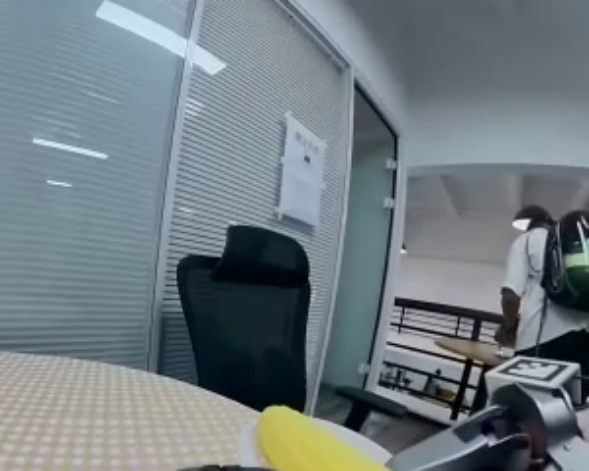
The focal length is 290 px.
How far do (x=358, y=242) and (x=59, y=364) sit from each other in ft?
6.296

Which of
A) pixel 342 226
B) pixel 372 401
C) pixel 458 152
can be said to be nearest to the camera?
pixel 372 401

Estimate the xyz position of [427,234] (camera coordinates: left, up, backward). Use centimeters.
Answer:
(-133.4, 4.9, -310.4)

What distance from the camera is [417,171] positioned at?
2.590m

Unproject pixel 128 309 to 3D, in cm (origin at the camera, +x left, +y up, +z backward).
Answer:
(46.2, -19.1, -72.9)

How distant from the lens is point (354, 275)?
2.050 metres

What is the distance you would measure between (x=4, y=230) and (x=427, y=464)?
82.7 cm

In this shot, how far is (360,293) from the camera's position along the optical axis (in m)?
2.114

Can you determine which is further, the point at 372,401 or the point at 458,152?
the point at 458,152

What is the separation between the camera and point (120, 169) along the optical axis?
29.21 inches

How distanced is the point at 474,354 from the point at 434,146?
1.623m

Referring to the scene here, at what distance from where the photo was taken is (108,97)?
722 millimetres

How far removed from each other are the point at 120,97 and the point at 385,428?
92.83 inches

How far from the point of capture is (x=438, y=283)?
2.947 metres

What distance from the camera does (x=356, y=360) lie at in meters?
2.123

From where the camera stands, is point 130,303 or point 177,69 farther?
point 177,69

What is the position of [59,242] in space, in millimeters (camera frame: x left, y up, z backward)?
(561, 16, -592)

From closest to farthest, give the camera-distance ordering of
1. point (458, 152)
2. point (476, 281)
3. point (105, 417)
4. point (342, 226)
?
1. point (105, 417)
2. point (342, 226)
3. point (458, 152)
4. point (476, 281)

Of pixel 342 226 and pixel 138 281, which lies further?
pixel 342 226

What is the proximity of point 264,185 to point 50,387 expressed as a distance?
1.024 metres

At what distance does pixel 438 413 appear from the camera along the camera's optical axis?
7.145ft

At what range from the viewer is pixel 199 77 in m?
0.974

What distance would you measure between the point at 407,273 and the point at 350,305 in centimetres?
139.3
